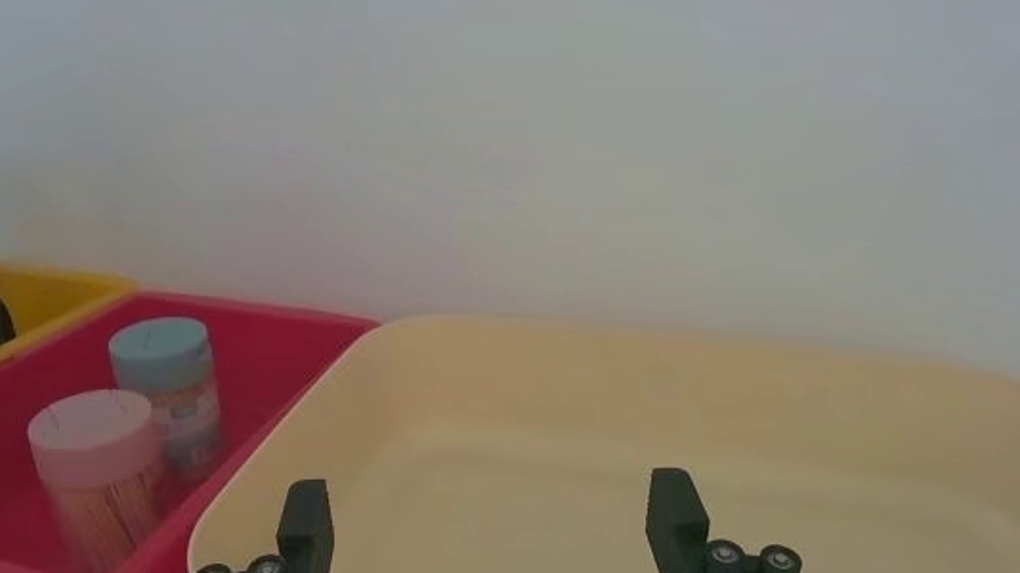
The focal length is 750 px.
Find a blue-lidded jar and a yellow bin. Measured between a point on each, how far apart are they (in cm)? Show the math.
Blue-lidded jar: pixel (161, 358), depth: about 37.0 cm
Yellow bin: pixel (46, 300), depth: about 51.1 cm
Offset in the image plane: about 14.1 cm
Depth offset = 51.1 - 37.0 = 14.1 cm
Distance = sqrt(offset in the image plane^2 + depth offset^2) = sqrt(14.1^2 + 14.1^2) = 19.9 cm
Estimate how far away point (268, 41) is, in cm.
43.2
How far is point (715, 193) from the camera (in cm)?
39.8
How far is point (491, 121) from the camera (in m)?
0.415
